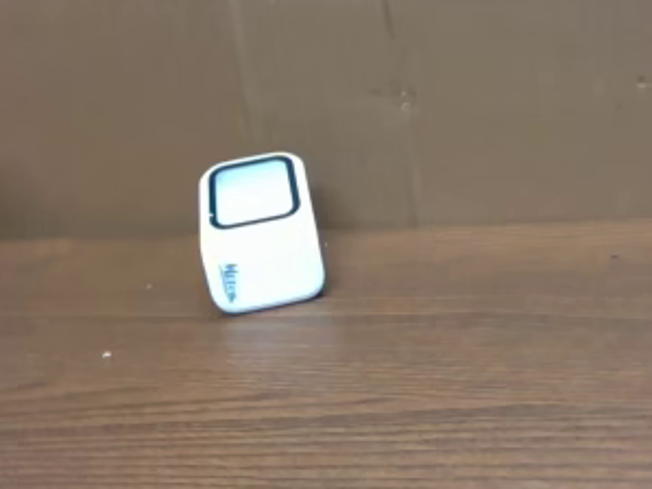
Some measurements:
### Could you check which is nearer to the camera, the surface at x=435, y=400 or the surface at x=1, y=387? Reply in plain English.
Pretty sure it's the surface at x=435, y=400.

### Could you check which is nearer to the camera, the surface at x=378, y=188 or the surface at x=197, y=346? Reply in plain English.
Pretty sure it's the surface at x=197, y=346.

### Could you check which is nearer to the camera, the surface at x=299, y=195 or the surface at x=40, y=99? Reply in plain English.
Pretty sure it's the surface at x=299, y=195.

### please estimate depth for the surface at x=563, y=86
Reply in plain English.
22.0 inches, roughly.

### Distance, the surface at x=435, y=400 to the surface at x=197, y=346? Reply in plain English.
About 7.6 inches, straight-line.

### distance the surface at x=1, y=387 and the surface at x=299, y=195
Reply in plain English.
10.3 inches

